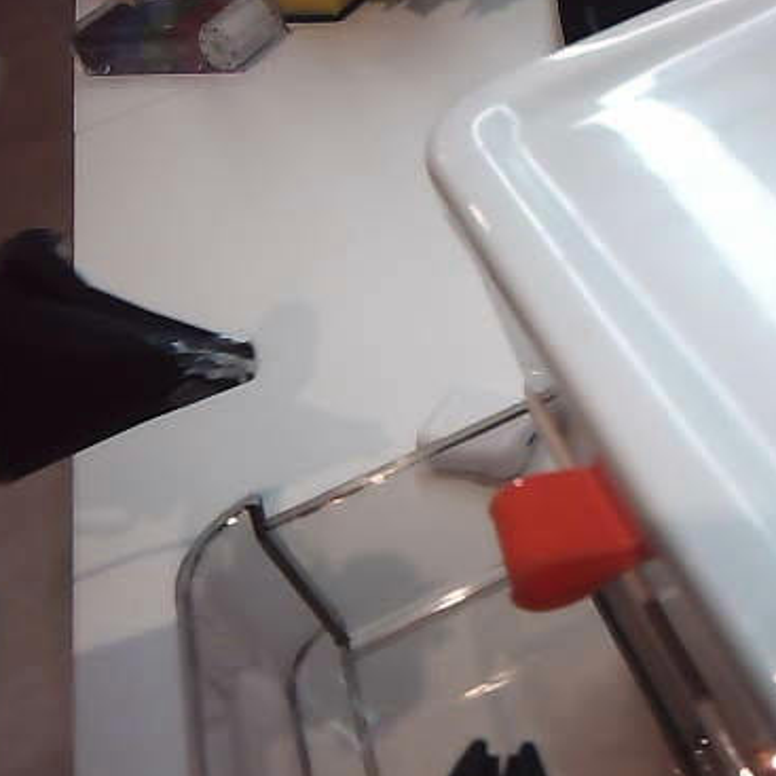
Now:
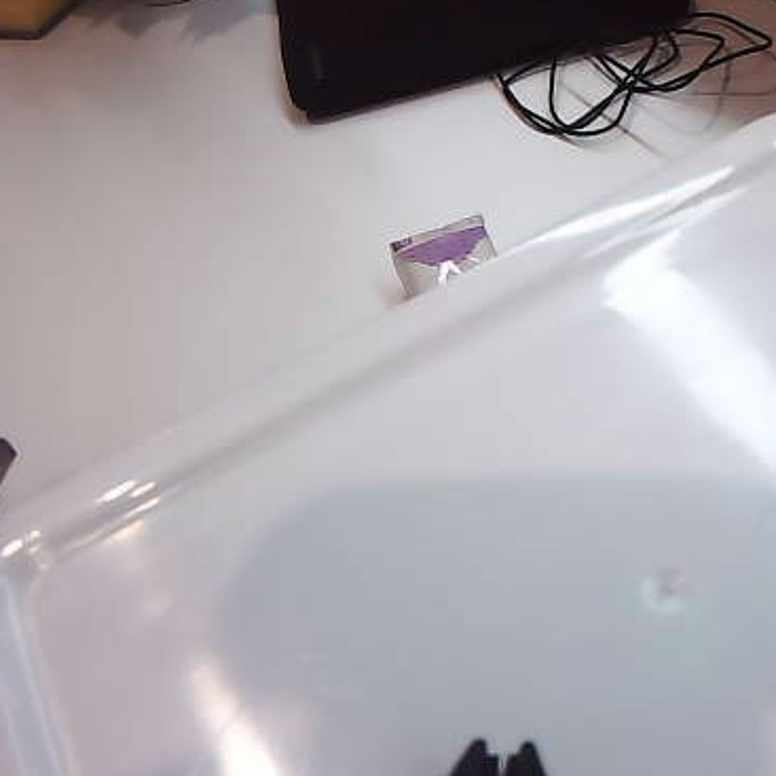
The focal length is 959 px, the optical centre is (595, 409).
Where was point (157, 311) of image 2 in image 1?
[443, 233]
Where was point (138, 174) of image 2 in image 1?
[426, 124]
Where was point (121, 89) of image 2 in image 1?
[411, 58]
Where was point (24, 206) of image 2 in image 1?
[327, 152]
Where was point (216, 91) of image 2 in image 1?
[496, 56]
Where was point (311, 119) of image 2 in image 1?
hidden
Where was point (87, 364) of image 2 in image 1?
[381, 275]
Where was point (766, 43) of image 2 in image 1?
out of view
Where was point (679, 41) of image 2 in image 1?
out of view
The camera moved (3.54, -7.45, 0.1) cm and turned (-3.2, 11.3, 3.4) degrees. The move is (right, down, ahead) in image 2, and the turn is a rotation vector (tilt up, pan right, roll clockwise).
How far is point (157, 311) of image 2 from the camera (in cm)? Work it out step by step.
Same point in image 1: (443, 233)
Lens distortion: small
With the camera's turn undone = (443, 233) rotated by (3.2, -11.3, -3.4) degrees = (224, 181)
Disparity in y = 181 - 311 = -130 px
Pixels from centre = 181 - 409 = -228 px
Depth = (focal length × move down - pixels from centre × move ahead) / disparity = (959 × (-7.45) - (-228) × 0.1) / (-130) = (-7144.55 - (-22.8)) / (-130) = -7121.75 / (-130) = 54.8 cm
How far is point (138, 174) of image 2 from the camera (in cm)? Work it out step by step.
Same point in image 1: (426, 124)
Lens distortion: small
With the camera's turn undone = (426, 124) rotated by (3.2, -11.3, -3.4) degrees = (196, 63)
Disparity in y = 63 - 174 = -111 px
Pixels from centre = 63 - 409 = -346 px
Depth = (focal length × move down - pixels from centre × move ahead) / disparity = (959 × (-7.45) - (-346) × 0.1) / (-111) = (-7144.55 - (-34.6)) / (-111) = -7109.95 / (-111) = 64.1 cm
